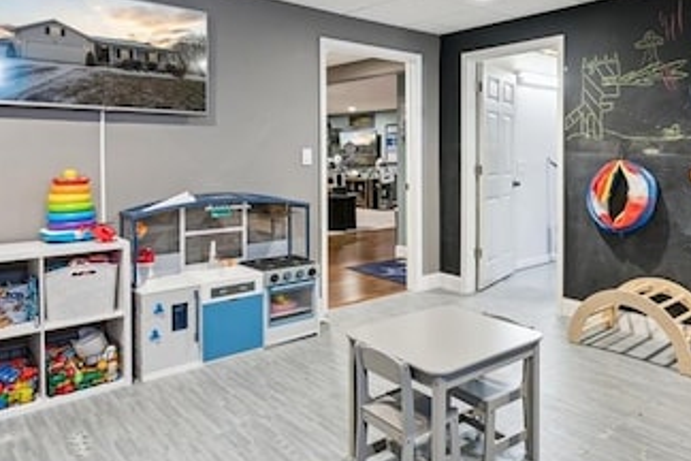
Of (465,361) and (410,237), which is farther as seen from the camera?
(410,237)

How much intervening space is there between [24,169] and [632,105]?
3.99 m

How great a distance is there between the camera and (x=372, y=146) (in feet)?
37.4

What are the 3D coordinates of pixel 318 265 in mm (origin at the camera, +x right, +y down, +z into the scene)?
(-170, 254, 4752)

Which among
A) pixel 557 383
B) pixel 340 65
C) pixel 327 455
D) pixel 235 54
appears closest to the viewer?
pixel 327 455

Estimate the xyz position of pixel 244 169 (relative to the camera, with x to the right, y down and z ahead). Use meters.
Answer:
(-0.72, -0.48, 4.41)

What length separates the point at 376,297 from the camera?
5.44m

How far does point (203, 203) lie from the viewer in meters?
4.14

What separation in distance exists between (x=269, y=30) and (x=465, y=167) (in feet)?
7.26

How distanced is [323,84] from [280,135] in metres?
0.58

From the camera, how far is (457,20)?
4743 mm

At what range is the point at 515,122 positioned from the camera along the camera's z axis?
5.83m

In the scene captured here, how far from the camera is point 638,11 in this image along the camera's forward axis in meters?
3.73

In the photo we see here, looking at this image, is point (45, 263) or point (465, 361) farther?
point (45, 263)

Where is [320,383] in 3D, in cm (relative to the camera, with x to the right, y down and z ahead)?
(-10, 87, 357)

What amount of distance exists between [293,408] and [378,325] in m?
0.92

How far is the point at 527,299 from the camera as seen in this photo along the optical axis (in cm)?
514

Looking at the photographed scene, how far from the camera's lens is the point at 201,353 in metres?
3.95

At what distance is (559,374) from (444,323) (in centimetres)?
131

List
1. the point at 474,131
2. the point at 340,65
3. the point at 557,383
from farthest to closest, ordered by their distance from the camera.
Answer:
the point at 340,65, the point at 474,131, the point at 557,383

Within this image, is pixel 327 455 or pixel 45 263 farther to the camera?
pixel 45 263

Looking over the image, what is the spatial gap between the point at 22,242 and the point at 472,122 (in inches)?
142

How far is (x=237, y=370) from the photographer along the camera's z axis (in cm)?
385
